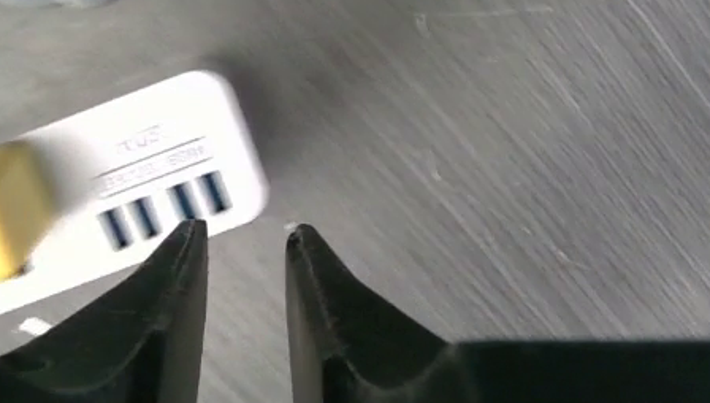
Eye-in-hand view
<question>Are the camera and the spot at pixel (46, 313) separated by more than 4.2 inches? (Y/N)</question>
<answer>Y.</answer>
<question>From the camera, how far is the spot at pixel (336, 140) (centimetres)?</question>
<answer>Roughly 23.4 centimetres.</answer>
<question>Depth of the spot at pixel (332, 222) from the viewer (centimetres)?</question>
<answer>Roughly 24.4 centimetres.</answer>
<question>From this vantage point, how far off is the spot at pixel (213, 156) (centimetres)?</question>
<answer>Roughly 19.7 centimetres.</answer>
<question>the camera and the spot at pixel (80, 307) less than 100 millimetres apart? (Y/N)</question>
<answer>N.</answer>
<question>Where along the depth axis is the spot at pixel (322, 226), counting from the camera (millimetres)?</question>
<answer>Roughly 243 millimetres.</answer>
